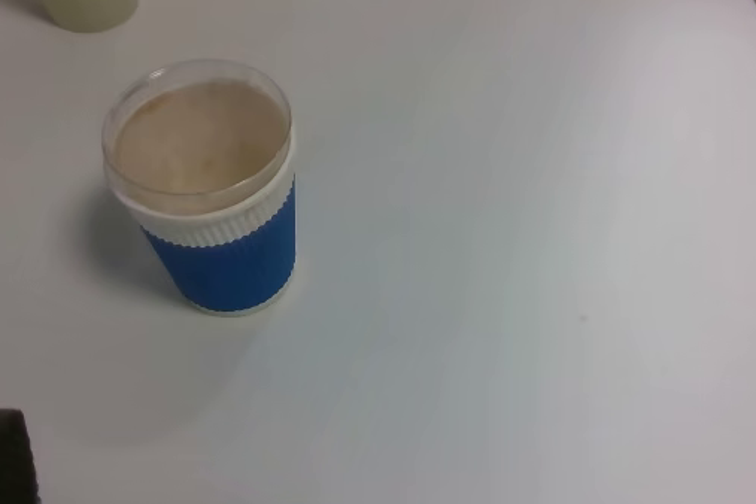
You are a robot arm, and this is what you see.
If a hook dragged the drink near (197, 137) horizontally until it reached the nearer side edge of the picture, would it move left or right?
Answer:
left
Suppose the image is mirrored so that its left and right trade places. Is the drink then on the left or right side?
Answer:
right
